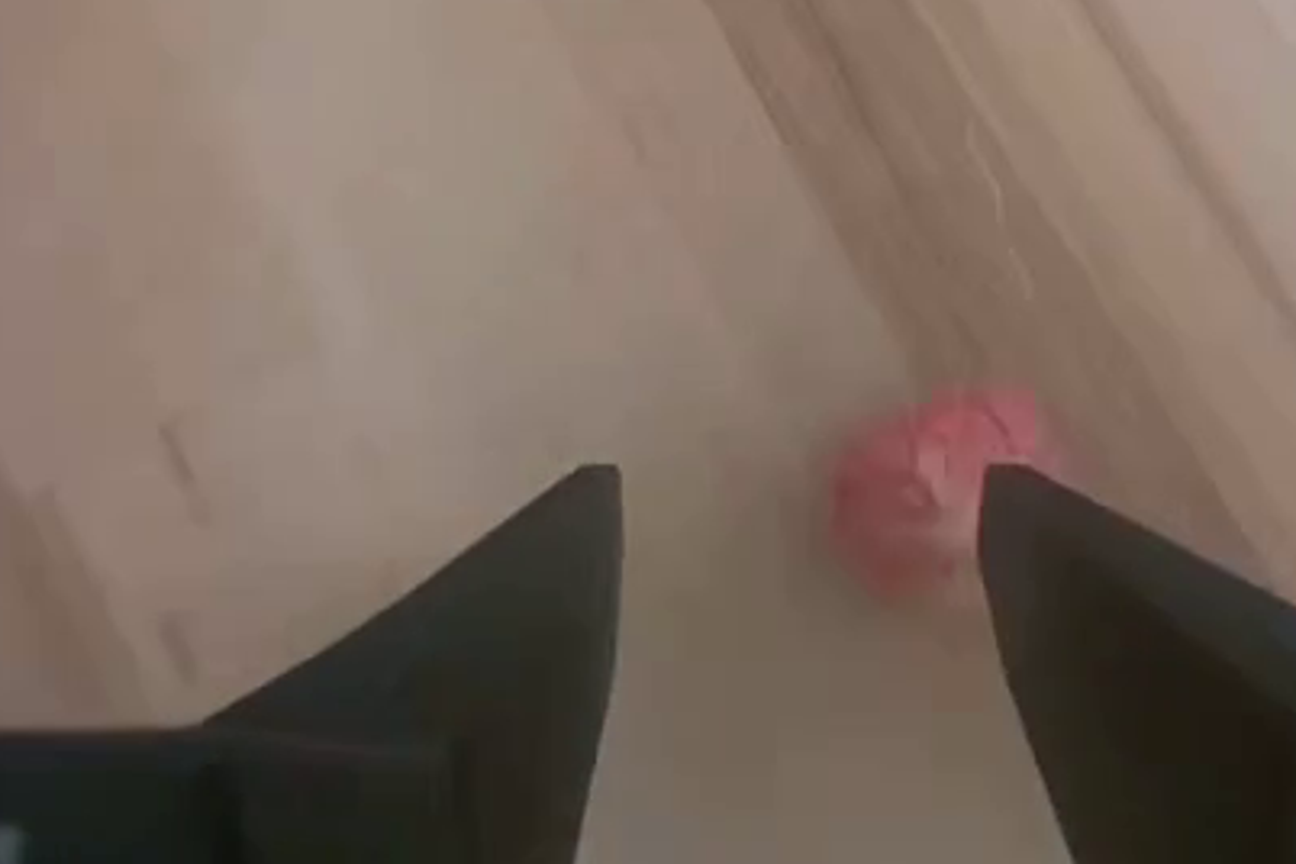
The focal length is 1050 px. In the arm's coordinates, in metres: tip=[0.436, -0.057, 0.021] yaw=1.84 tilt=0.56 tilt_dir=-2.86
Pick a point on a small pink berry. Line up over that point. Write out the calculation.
Small pink berry: pixel (926, 491)
Spot straight below the gripper: (795, 505)
Offset right in the picture ~ 0.014 m
Offset up in the picture ~ 0.001 m
Picture right, in the arm's axes = (cos(yaw), sin(yaw)) = (cos(1.84), sin(1.84)) = (-0.266, 0.964)
Picture up, in the arm's axes = (-sin(yaw), cos(yaw)) = (-0.964, -0.266)
Move = offset right * picture right + offset up * picture up = 0.014 * (-0.266, 0.964) + 0.001 * (-0.964, -0.266) = (-0.005, 0.013) m
New position = tip + move = (0.436, -0.057) + (-0.005, 0.013) = (0.431, -0.044) m
Length of the move = sqrt((-0.005)**2 + 0.013**2) = 0.014 m
Lined up before the move (within 0.02 m)? 0.014 < 0.02, so yes
